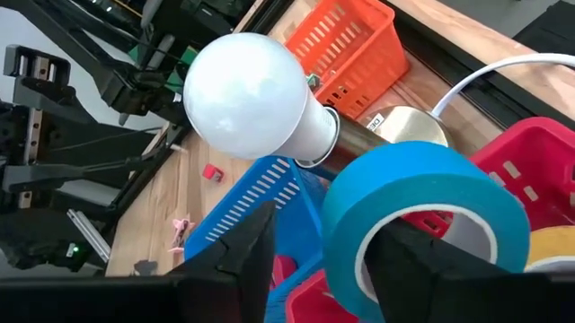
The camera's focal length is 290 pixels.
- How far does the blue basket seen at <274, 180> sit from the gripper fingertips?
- 15.4 centimetres.
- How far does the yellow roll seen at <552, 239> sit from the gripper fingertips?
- 7.9 centimetres.
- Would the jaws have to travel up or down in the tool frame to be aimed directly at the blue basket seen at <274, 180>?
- Down.
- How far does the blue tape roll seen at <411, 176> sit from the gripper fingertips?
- 4.2 centimetres.
